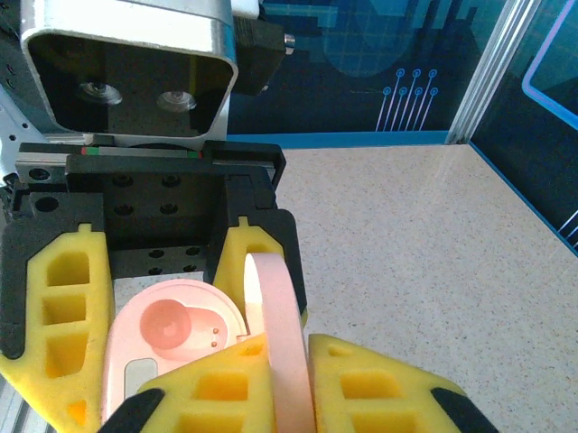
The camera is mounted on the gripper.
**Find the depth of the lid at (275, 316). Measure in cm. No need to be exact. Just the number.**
8

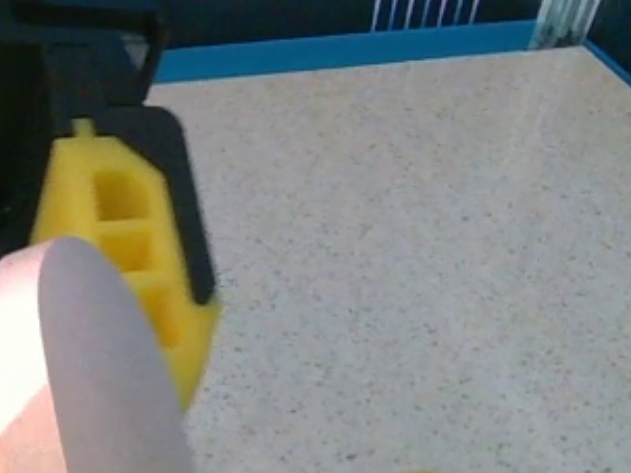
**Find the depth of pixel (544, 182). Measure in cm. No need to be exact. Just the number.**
68

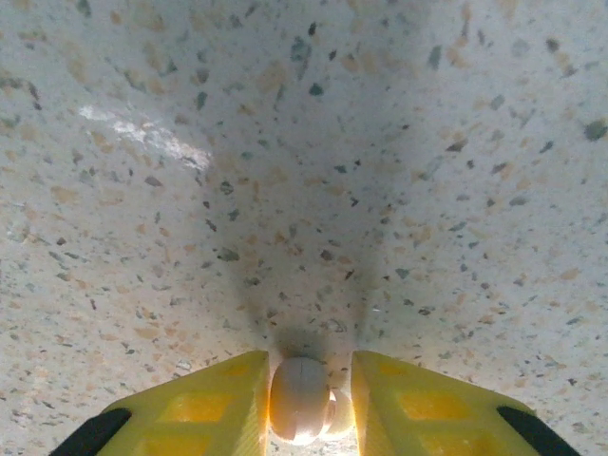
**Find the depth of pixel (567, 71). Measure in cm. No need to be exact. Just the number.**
6

